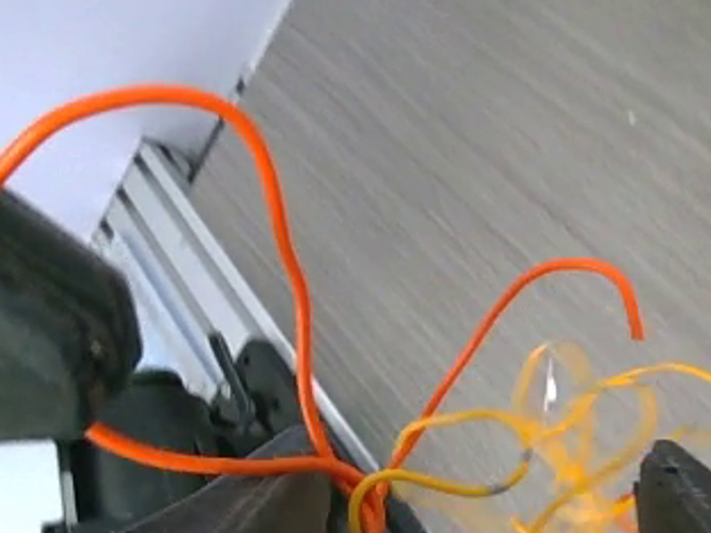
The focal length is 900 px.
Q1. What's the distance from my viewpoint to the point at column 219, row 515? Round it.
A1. roughly 11 cm

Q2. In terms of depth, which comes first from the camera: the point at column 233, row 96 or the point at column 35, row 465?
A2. the point at column 35, row 465

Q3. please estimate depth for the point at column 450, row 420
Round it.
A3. roughly 42 cm

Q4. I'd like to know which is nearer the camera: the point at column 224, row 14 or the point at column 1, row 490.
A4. the point at column 1, row 490

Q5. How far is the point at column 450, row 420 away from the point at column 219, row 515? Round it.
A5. roughly 33 cm

